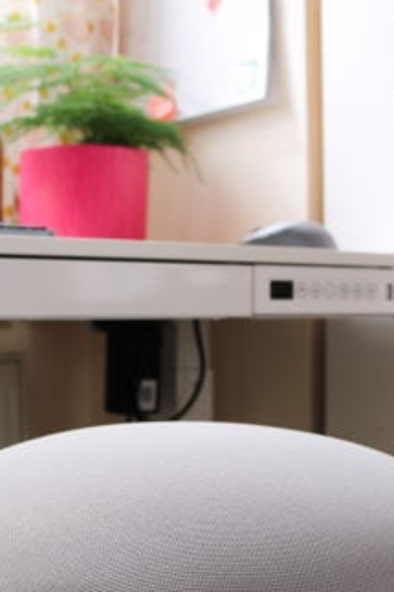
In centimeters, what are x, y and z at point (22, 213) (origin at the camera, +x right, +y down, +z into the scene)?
(-24, -11, 150)

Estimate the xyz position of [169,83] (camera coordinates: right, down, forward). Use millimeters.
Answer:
(-42, -324, 1699)

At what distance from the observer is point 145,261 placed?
3.42 feet

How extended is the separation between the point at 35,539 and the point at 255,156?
43.8 inches

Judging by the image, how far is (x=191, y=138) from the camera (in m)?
1.72

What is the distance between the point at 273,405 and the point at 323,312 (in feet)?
1.37

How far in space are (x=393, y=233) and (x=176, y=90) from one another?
18.5 inches

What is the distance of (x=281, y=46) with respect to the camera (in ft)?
5.09

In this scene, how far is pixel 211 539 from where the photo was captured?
0.54 m

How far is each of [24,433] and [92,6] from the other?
679 mm

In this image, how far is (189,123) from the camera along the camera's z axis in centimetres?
171

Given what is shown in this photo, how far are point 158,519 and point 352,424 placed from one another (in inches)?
37.7

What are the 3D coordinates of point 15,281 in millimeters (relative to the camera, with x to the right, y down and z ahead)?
(-155, -13, 947)

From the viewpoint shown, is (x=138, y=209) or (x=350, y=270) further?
(x=138, y=209)

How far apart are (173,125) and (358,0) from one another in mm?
315

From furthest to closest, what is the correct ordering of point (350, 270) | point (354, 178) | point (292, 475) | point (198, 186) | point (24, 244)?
point (198, 186) → point (354, 178) → point (350, 270) → point (24, 244) → point (292, 475)

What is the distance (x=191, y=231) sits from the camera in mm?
1735

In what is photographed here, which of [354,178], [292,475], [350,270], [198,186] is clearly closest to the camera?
[292,475]

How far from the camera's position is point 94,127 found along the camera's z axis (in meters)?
1.45

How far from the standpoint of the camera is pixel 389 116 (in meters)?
1.41

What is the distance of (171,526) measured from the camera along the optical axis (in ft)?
1.81

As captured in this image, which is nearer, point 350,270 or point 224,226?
point 350,270
